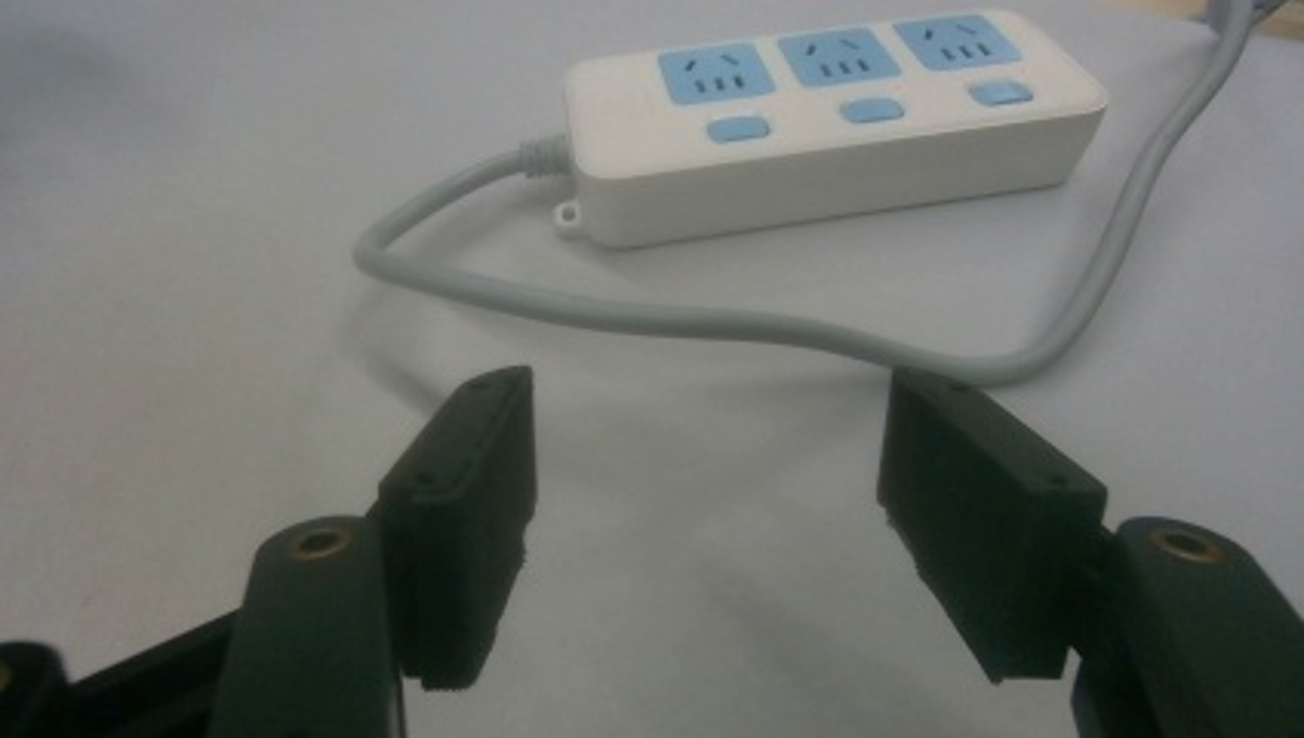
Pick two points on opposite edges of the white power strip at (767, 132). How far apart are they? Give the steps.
Real span ≈ 16.4 cm
Opposite edges: (574, 158), (1099, 88)
Apparent span = √((1099 - 574)² + (158 - 88)²) = 530 px
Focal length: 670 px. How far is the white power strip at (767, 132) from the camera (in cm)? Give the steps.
Depth = focal length × real span / apparent span = 670 × 16.4 / 530 = 20.7 cm
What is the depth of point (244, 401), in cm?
18.5
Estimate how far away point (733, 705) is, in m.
0.133
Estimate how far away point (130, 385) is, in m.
0.190
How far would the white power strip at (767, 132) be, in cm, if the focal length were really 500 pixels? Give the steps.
Depth = focal length × real span / apparent span = 500 × 16.4 / 530 = 15.5 cm
